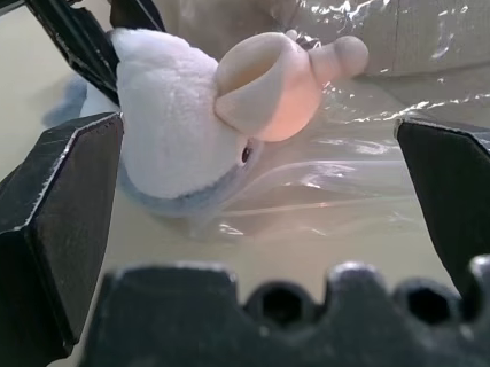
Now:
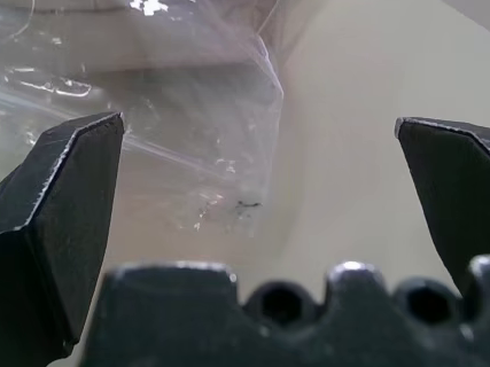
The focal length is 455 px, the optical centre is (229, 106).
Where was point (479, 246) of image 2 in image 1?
on the gripper
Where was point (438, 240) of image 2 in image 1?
on the gripper
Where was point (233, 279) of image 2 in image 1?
on the gripper
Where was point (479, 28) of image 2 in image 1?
out of view
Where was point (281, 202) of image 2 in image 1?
hidden
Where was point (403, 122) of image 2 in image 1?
on the gripper
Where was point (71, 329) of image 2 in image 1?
on the gripper
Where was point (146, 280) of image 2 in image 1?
on the gripper
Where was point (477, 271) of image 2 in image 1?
on the gripper
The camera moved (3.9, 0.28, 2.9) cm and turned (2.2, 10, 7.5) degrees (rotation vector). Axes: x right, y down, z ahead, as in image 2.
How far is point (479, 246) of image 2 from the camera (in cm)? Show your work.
Match in image 1: it moves with the camera, so can't triangulate
Depth by eye: about 7.3 cm
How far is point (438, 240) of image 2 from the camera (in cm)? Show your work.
Match in image 1: it moves with the camera, so can't triangulate
Depth by eye: about 8.6 cm
